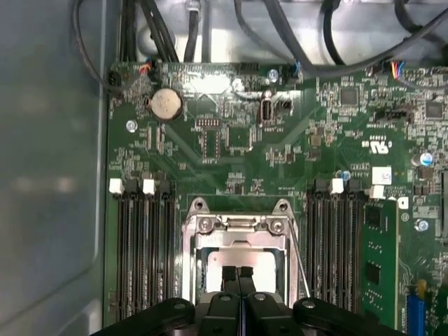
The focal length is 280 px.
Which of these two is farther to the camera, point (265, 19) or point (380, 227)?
point (265, 19)

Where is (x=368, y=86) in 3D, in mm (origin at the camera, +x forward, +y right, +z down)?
(187, 99, -57)

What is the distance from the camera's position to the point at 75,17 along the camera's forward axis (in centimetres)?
14.6

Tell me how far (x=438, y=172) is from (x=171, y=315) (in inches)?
7.56

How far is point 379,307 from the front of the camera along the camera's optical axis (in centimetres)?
16.0

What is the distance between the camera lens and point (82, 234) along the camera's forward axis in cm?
16.0

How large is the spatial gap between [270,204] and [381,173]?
3.06 inches

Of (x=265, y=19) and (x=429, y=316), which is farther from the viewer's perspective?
(x=265, y=19)

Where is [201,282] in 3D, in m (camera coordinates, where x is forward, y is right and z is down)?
(0.180, -0.013, 0.072)

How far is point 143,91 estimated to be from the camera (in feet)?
0.61

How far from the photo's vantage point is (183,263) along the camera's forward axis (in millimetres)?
182

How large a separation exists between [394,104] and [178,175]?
0.15 meters

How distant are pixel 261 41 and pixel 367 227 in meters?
0.15

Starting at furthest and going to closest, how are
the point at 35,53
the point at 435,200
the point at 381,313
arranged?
the point at 435,200 → the point at 381,313 → the point at 35,53

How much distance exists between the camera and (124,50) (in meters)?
0.20

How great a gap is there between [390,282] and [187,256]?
0.12 meters

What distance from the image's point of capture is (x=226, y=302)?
0.11 meters

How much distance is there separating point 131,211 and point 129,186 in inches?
0.85

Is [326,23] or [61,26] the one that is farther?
[326,23]

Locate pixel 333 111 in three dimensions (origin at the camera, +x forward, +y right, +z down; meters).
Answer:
(0.186, 0.075, -0.040)

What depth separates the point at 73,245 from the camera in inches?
5.98

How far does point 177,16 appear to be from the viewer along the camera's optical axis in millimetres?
206

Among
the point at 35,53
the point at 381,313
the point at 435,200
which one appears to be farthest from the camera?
the point at 435,200
